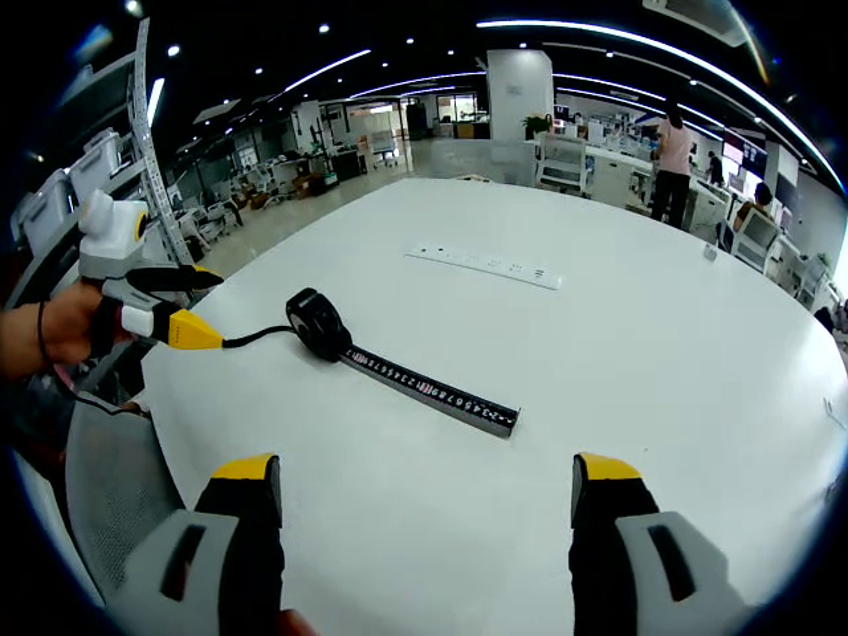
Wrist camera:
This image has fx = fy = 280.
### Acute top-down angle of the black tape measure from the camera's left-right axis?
31°

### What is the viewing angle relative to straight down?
49°

